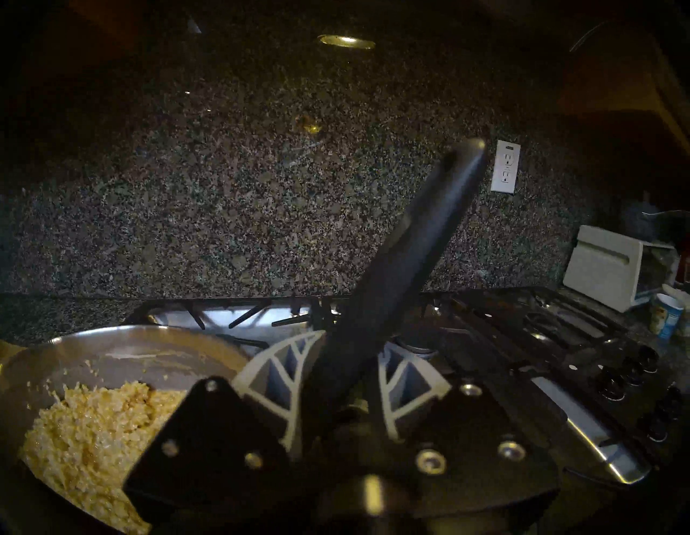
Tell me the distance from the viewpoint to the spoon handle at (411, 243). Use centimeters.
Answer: 7.5cm
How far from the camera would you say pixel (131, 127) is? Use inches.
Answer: 15.3in
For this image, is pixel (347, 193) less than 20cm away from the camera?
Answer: no
